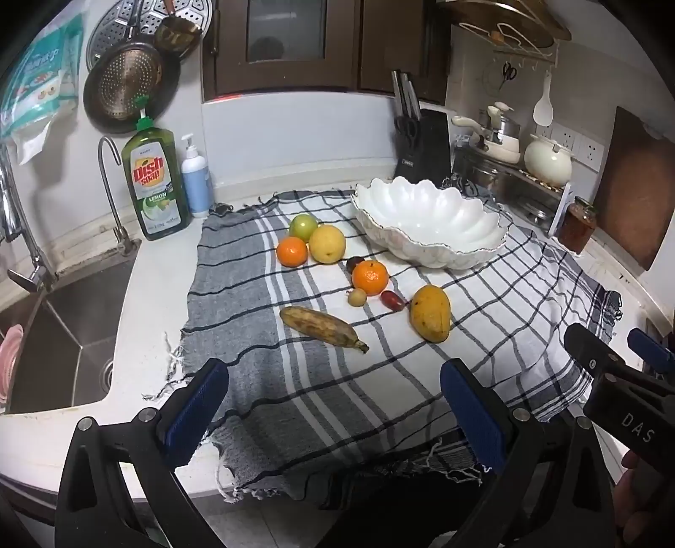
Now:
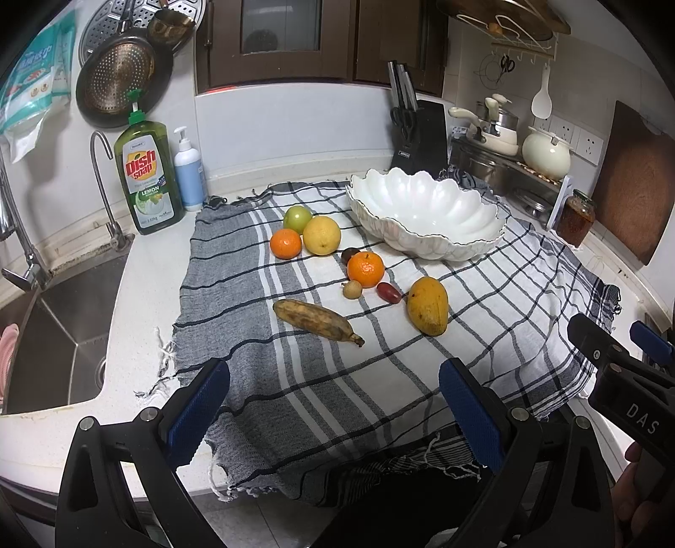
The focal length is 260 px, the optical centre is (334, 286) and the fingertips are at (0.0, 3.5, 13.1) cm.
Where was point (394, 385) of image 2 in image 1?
[397, 390]
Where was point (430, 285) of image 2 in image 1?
[433, 293]
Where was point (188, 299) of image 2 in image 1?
[196, 304]
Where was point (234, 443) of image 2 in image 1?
[241, 445]
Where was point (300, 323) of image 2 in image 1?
[306, 330]
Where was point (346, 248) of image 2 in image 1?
[351, 257]
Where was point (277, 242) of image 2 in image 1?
[284, 250]
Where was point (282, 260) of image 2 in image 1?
[288, 268]
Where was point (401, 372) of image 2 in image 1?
[404, 377]
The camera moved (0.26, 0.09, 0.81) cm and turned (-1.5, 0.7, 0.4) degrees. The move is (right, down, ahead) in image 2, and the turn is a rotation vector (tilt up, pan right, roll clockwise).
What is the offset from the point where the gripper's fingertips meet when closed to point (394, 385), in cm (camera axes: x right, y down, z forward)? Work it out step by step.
Match in image 1: (397, 390)
Lens distortion: small
With the camera's turn undone = (397, 390) rotated by (1.5, -0.7, -0.4) degrees = (394, 381)
Disparity in y = 381 - 385 = -4 px, too small to triangulate
Estimated depth ~ 23.4 cm
Right of the camera ~ 5.8 cm
Down from the camera ~ 9.6 cm
From the fingertips = (right, down, depth) - fingertips = (5.8, 9.6, 23.4) - (0.0, 3.5, 13.1) = (5.8, 6.1, 10.3) cm
Between the fingers? no
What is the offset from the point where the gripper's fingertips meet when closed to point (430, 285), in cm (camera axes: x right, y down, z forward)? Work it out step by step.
Match in image 1: (433, 293)
Lens distortion: small
With the camera's turn undone = (433, 293) rotated by (1.5, -0.7, -0.4) degrees = (429, 285)
Disparity in x = 429 - 430 = -1 px, too small to triangulate
Estimated depth ~ 28.9 cm
Right of the camera ~ 11.2 cm
Down from the camera ~ -0.2 cm
From the fingertips = (right, down, depth) - fingertips = (11.2, -0.2, 28.9) - (0.0, 3.5, 13.1) = (11.2, -3.7, 15.8) cm
Between the fingers? no
